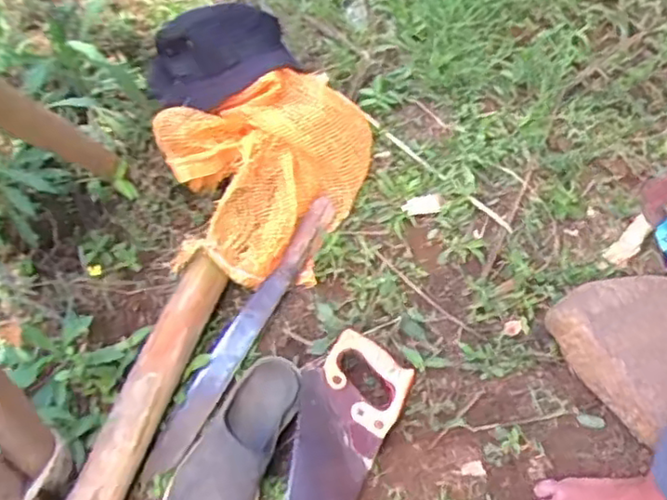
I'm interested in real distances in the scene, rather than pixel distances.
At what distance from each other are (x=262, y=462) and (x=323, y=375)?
5.49 inches

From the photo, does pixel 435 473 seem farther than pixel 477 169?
No

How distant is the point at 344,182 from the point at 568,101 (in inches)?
16.57

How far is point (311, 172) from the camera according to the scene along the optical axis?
1028 millimetres

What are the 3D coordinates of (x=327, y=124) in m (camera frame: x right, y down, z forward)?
(-0.009, -0.191, 1.023)

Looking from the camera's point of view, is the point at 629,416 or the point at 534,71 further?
the point at 534,71

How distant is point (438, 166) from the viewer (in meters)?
1.063

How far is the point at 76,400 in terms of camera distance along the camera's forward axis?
2.787 feet

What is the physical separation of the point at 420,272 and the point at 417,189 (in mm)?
146

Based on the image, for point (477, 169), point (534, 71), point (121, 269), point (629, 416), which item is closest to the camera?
point (629, 416)

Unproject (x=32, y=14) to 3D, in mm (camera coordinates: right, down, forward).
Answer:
(-488, -381, 1091)

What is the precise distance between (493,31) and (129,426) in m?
0.933

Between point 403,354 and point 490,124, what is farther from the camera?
point 490,124

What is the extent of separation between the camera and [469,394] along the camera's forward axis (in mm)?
885

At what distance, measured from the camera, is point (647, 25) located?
126.4cm

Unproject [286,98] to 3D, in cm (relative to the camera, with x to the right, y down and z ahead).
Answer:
(-7.1, -23.0, 101.9)

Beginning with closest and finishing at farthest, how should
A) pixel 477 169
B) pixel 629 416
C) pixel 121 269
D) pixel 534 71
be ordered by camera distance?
1. pixel 629 416
2. pixel 121 269
3. pixel 477 169
4. pixel 534 71

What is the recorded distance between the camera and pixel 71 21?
1045mm

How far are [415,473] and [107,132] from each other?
69.4 cm

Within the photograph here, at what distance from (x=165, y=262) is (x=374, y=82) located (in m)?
0.480

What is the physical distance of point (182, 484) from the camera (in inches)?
30.25

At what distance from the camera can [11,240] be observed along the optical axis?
90.9 cm

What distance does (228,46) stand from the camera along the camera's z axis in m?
1.032
